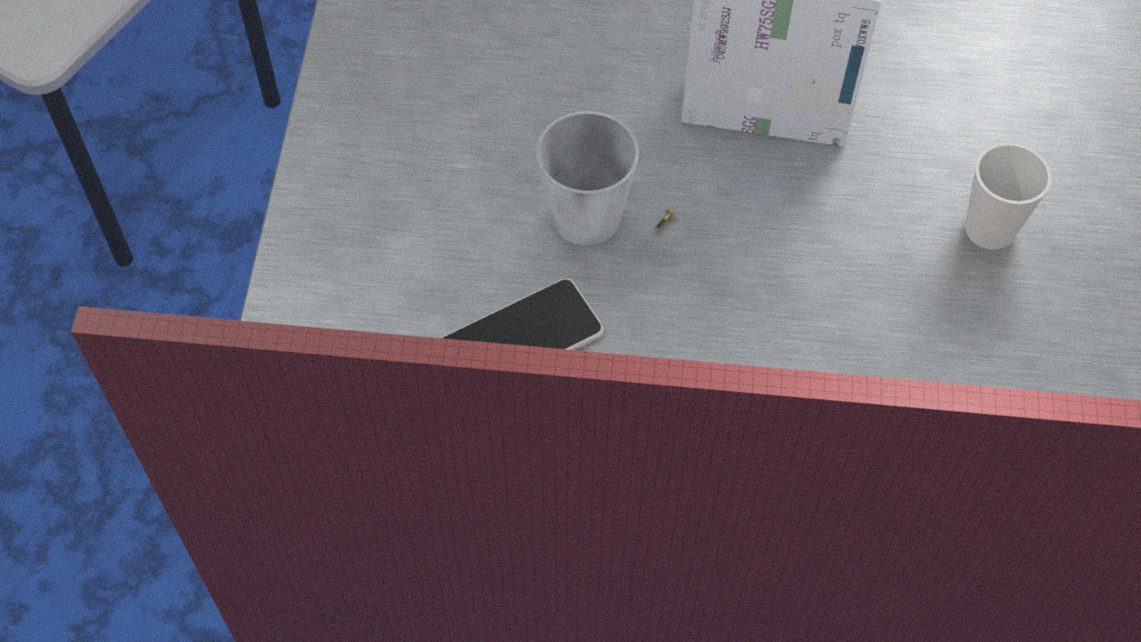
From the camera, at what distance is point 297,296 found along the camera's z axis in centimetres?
142.2

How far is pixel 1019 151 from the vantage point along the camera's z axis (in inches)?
55.45

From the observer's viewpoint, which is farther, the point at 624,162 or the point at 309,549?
the point at 624,162

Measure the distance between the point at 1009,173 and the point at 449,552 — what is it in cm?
61.4

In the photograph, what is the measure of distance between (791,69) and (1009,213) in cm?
23.4

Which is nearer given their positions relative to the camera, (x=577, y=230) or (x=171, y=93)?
(x=577, y=230)

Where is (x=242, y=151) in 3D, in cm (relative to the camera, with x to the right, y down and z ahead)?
(-54.6, -28.1, 260.6)

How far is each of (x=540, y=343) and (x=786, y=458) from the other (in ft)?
1.192

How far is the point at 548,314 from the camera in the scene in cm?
140.4

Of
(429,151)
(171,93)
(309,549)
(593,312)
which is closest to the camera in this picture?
(309,549)

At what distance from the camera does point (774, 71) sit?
143.8cm

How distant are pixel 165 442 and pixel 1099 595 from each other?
0.729 metres

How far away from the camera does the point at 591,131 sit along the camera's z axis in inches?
55.91

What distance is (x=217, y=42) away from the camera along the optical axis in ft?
8.948

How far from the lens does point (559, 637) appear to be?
1438 mm

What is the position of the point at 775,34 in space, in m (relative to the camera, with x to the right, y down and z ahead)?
(0.183, -0.255, 1.396)

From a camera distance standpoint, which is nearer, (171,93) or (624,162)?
(624,162)

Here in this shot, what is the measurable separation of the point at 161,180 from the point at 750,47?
1428 millimetres

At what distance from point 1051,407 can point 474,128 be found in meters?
0.701

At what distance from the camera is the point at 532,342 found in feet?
4.557

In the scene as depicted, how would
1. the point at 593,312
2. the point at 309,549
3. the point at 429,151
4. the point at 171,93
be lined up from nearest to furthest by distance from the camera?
the point at 309,549 < the point at 593,312 < the point at 429,151 < the point at 171,93

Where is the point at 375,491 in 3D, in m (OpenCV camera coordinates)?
(-0.149, 0.130, 1.197)

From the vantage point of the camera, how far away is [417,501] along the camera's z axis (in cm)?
120.5
